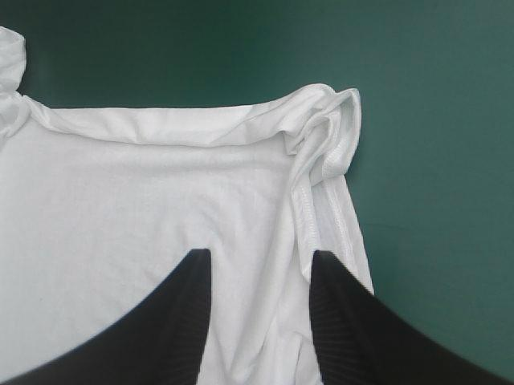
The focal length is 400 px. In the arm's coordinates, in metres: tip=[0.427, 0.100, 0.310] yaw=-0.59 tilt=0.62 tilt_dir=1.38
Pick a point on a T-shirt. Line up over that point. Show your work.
T-shirt: at (145, 201)
Where the gripper would land: (326, 264)
Error right in the image ≈ -0.173 m
Error up in the image ≈ 0.055 m
Image right, in the arm's axes = (cos(yaw), sin(yaw)) = (cos(-0.59), sin(-0.59)) = (0.831, -0.556)
Image up, in the arm's axes = (-sin(yaw), cos(yaw)) = (0.556, 0.831)
Move = error right × image right + error up × image up = -0.173 × (0.831, -0.556) + 0.055 × (0.556, 0.831) = (-0.113, 0.142) m
Goal = tip + move = (0.427, 0.100) + (-0.113, 0.142) = (0.314, 0.242) m
Distance to move = √((-0.113)² + 0.142²) = 0.181 m
Lined up to begin with (within 0.02 m)? 0.181 ≥ 0.02, so no
